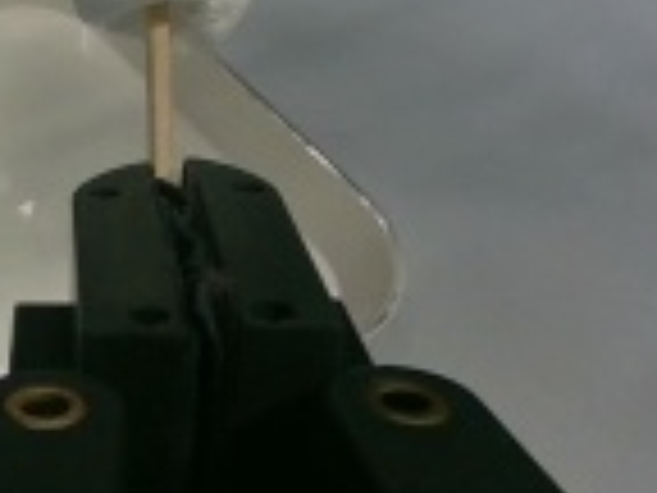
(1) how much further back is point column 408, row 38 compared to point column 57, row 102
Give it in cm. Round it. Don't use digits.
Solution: eight centimetres
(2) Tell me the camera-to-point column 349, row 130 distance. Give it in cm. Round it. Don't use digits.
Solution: twenty-nine centimetres
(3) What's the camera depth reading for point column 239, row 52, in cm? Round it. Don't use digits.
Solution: thirty centimetres
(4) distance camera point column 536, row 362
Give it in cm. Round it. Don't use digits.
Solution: twenty-six centimetres
